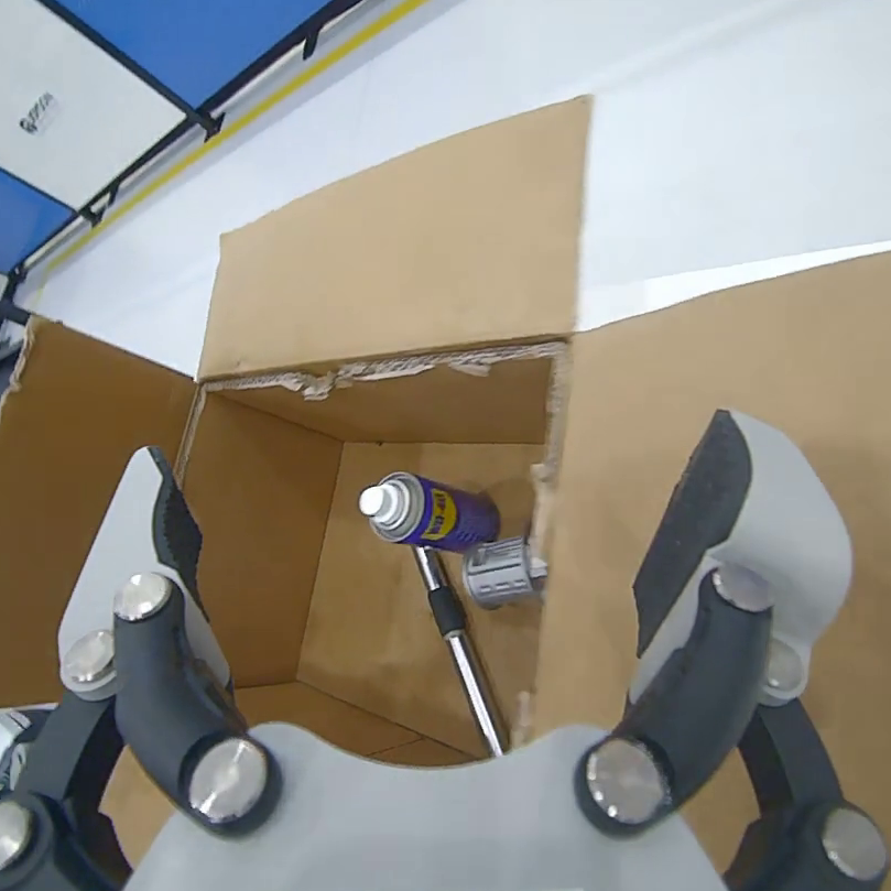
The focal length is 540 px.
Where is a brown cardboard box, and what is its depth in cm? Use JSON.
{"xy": [397, 319], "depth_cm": 29.2}
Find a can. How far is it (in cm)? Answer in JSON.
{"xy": [406, 509], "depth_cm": 32.0}
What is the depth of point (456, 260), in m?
0.276
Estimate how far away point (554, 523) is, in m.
0.204
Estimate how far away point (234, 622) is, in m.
0.420
